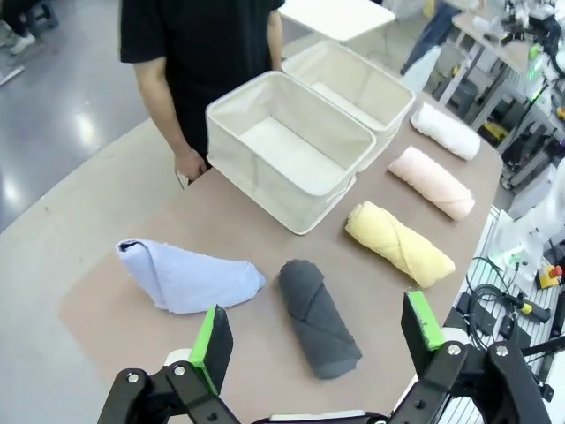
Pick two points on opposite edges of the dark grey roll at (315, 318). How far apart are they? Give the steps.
Physical size: about 7.9 cm
Edge pixels: (293, 329), (336, 308)
Size in the image = sqrt((336 - 293)^2 + (329 - 308)^2) = 48 px
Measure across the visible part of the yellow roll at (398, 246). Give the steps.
Physical size: about 7.4 cm
Edge pixels: (389, 259), (411, 229)
Size in the image = sqrt((411 - 389)^2 + (259 - 229)^2) = 37 px
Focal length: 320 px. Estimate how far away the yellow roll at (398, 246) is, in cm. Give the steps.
Distance = focal length * physical size / size in the image = 320 * 7.4 / 37 = 64.0 cm
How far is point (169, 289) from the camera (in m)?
0.431
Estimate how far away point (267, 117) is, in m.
0.770
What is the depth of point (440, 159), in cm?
82.3
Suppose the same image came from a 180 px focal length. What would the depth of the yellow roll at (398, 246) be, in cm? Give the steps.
Distance = focal length * physical size / size in the image = 180 * 7.4 / 37 = 36.0 cm
